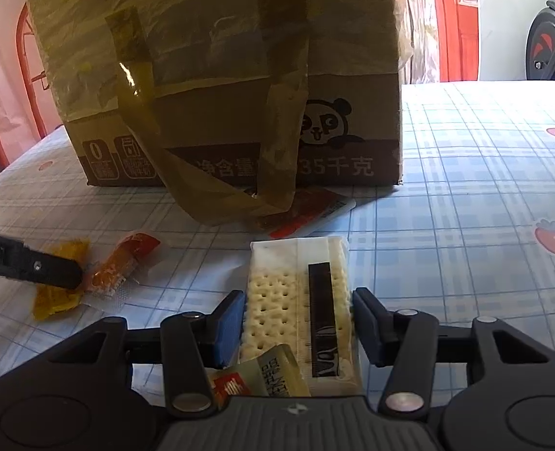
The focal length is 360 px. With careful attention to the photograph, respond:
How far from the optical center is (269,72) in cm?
20.2

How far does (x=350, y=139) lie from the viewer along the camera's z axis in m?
0.221

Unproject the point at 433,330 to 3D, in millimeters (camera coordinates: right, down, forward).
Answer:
(38, 26, 81)

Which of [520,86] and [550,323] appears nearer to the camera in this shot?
[550,323]

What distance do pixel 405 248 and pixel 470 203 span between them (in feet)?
0.198

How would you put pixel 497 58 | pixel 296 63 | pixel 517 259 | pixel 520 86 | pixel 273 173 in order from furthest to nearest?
1. pixel 497 58
2. pixel 520 86
3. pixel 273 173
4. pixel 296 63
5. pixel 517 259

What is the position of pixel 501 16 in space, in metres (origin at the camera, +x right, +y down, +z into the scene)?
(0.964, -0.901, 1.153)

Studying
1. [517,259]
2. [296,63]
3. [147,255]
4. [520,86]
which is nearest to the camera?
[517,259]

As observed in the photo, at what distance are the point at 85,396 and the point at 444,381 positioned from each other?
0.409 ft

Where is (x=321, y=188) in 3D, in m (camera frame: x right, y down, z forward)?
(0.030, -0.025, 0.247)

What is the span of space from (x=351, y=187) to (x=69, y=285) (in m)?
0.198

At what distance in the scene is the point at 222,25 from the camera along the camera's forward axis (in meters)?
0.191

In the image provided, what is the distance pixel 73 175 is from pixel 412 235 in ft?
1.205

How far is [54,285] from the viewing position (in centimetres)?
18.8

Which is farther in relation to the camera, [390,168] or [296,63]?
[390,168]

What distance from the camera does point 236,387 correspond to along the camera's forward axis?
10.9cm

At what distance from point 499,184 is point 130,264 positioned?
0.250 metres

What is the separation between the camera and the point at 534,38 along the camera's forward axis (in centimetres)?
103.0

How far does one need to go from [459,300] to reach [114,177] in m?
0.295

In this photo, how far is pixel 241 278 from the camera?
0.200 m

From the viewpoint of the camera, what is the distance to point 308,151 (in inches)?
9.25

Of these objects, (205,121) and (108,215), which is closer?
(205,121)

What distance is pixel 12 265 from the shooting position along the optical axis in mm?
152
